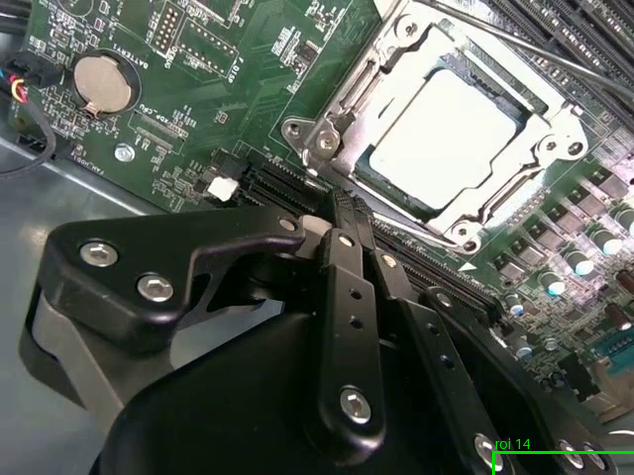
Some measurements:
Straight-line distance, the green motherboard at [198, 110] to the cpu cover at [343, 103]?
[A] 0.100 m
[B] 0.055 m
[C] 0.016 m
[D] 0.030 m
B
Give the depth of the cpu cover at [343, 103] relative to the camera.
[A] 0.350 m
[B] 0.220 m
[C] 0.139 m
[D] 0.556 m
C
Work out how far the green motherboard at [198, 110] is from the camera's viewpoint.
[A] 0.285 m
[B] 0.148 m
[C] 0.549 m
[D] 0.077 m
B
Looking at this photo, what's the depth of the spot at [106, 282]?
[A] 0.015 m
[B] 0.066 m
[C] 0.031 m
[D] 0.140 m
B
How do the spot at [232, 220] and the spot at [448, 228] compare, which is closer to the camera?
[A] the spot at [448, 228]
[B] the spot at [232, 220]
B
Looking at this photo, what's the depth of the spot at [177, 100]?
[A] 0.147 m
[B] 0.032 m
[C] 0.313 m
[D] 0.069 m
A
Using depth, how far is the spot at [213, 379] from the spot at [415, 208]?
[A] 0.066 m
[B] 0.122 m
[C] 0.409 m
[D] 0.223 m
B
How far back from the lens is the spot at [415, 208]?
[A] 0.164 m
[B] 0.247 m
A
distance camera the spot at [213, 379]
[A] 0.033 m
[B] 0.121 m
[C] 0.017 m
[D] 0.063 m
D
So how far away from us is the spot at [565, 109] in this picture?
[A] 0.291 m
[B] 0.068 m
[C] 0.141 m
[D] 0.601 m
C
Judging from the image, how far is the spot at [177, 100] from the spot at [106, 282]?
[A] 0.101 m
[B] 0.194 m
A
